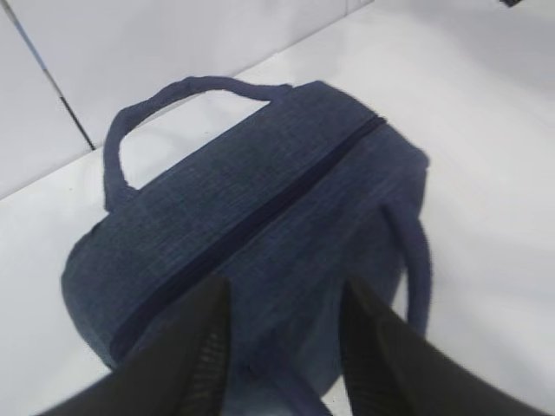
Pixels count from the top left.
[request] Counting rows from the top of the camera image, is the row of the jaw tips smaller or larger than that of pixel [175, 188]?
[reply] larger
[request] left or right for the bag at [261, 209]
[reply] left
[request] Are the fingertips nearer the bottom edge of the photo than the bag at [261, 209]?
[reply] yes
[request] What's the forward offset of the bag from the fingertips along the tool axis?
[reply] about 0.082 metres
